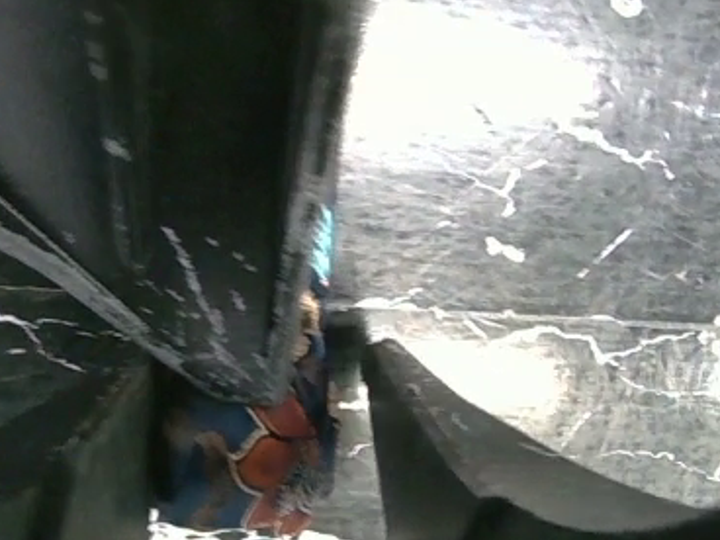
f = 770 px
| real distance the surface at 102,51 to the surface at 380,415 | 8.2 cm |
| distance from camera to the surface at 190,294 | 10.3 cm |
| depth to the surface at 550,75 | 15.8 cm |
| the surface at 380,415 camera range | 13.6 cm |
